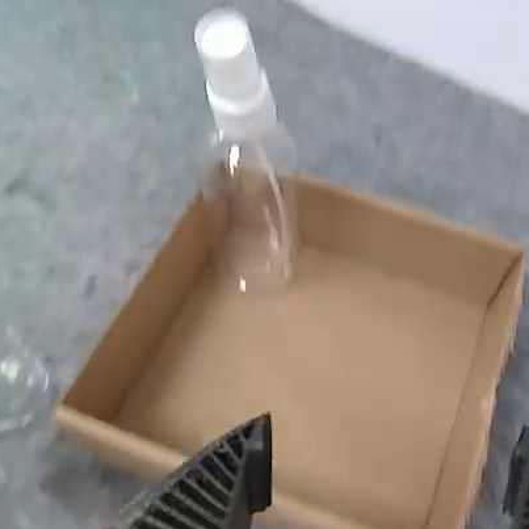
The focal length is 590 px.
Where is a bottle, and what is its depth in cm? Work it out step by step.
Location: (252, 160)
Edges: (208, 152), (295, 148)
Apparent size = sqrt((295 - 208)**2 + (152 - 148)**2) = 87 px
True size ~ 3.8 cm
Depth = focal length * true size / apparent size = 590 * 3.8 / 87 = 25.8 cm
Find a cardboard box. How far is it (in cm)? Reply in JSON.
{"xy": [374, 360], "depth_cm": 30.8}
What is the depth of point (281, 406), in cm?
29.4
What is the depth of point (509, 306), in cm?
28.8
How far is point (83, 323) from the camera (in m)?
0.31
